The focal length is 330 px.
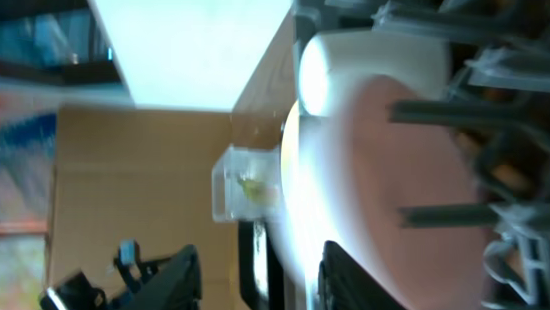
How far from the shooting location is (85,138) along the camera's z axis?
1086 millimetres

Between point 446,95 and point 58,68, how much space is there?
1.19 metres

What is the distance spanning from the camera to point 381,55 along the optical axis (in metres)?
0.21

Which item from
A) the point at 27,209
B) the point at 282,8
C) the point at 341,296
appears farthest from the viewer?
the point at 27,209

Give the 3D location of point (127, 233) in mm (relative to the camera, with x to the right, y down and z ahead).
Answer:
(-505, 268, 1077)

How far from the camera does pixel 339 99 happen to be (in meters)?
0.22

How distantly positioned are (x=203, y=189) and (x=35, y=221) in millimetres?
555

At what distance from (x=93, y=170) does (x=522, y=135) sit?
1176 millimetres

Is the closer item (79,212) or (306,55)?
(306,55)

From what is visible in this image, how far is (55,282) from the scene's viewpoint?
3.269ft

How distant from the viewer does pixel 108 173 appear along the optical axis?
1.09 metres

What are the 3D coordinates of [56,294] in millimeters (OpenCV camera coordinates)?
(-343, 220, 486)

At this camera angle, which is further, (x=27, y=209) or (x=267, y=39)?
(x=27, y=209)

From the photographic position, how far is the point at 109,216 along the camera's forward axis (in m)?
1.07

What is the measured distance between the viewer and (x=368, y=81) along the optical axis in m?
0.21

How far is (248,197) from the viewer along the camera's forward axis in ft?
1.90

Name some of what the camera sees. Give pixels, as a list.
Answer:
- cup [388, 153]

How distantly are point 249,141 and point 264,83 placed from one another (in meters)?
0.21
